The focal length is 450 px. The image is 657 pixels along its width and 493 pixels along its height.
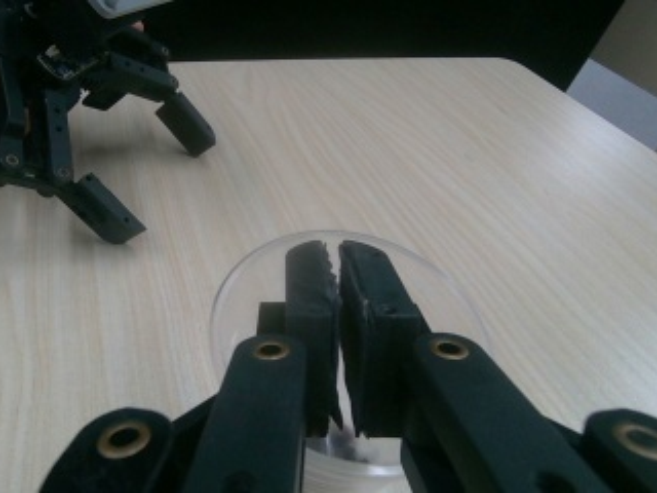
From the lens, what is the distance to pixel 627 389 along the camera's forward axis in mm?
234

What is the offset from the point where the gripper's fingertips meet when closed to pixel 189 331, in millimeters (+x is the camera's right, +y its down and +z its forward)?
(-67, 35, 99)

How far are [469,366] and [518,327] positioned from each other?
0.652ft

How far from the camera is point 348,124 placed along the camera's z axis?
36.8 cm

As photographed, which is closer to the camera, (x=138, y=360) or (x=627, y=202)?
(x=138, y=360)

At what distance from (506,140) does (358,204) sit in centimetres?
17.5

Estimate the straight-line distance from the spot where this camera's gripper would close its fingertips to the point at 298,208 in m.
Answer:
0.18

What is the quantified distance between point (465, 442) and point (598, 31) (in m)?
1.40

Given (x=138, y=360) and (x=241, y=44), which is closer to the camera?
(x=138, y=360)

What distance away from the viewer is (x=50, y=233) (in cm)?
23.3

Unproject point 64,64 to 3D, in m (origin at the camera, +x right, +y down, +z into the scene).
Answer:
(-0.132, -0.091, 0.212)

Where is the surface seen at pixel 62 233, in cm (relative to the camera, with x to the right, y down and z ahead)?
(-14.8, -0.7, 23.5)

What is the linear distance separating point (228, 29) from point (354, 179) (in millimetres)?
563

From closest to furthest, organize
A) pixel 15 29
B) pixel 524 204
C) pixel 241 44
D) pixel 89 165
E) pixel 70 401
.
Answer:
pixel 70 401 → pixel 15 29 → pixel 89 165 → pixel 524 204 → pixel 241 44

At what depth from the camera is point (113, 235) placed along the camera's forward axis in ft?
0.73

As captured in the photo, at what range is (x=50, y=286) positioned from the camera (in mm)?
210

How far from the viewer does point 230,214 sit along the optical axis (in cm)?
27.3

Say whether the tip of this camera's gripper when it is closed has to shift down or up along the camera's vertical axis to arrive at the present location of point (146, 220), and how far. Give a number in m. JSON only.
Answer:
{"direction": "up", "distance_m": 0.022}

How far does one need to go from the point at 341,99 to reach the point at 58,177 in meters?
0.26

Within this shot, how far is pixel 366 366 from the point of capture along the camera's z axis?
7.9cm

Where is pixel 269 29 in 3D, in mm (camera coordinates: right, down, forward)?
(-104, -380, 774)

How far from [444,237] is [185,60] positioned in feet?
2.10

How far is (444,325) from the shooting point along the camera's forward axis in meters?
0.24

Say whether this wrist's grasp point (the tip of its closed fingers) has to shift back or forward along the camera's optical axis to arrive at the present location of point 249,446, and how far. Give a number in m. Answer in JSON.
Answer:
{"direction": "back", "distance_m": 0.062}

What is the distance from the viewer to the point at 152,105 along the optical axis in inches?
13.51

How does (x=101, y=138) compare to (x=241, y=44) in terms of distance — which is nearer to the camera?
(x=101, y=138)

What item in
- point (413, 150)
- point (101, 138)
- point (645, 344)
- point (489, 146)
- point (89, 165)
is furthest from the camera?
point (489, 146)
